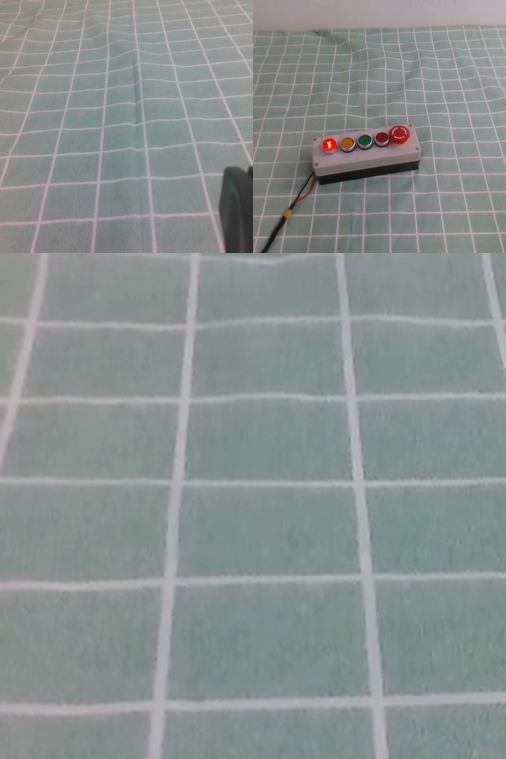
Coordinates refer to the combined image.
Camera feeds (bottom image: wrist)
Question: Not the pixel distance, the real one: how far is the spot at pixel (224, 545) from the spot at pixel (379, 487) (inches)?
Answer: 1.8in

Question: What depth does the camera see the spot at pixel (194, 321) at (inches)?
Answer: 16.1in

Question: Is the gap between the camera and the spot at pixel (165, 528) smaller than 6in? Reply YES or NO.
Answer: NO

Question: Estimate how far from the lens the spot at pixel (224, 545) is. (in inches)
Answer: 12.9in

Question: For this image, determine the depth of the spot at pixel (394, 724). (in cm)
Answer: 27.9cm

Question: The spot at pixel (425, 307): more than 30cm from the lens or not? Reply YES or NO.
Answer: YES

